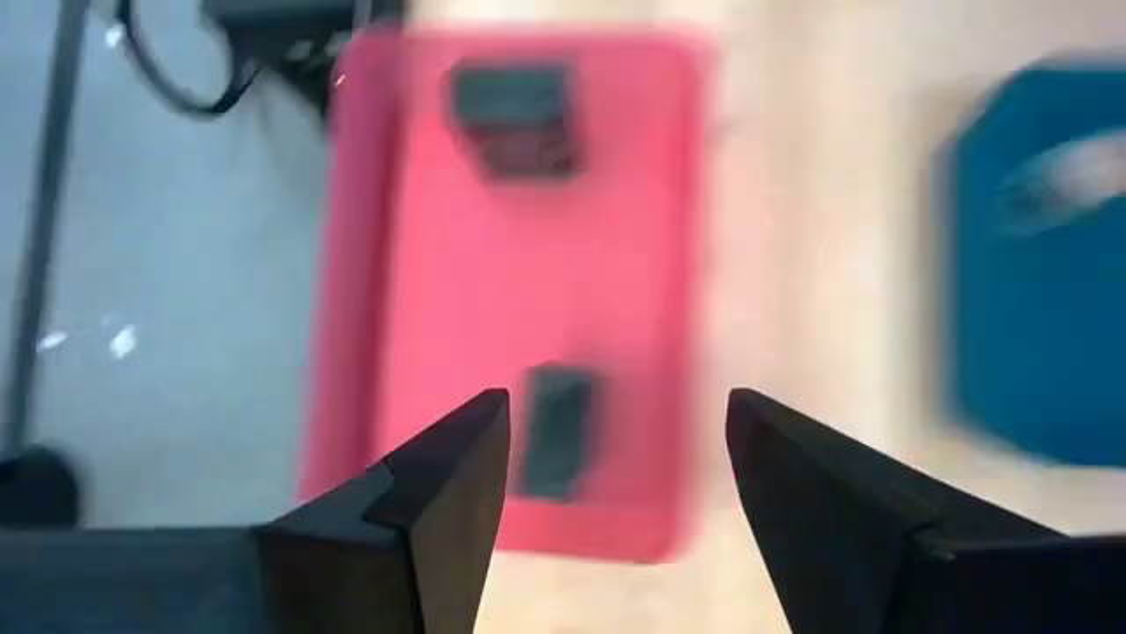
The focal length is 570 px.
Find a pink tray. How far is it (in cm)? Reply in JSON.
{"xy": [526, 265], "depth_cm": 32.8}
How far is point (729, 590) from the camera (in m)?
0.31
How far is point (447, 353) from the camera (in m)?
0.33
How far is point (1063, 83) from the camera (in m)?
0.28
